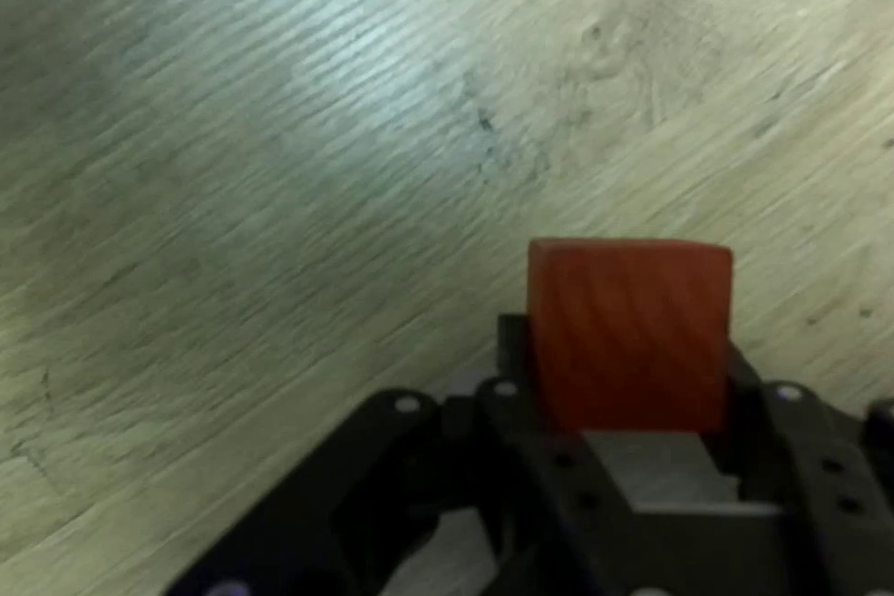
Does the orange block located at (631, 333) measure less than 3 centimeters from side to side?
No
How far away from the viewer does the orange block located at (631, 333) sit? Use a full sentence.
The range from the camera to the orange block located at (631, 333) is 13.7 centimeters.
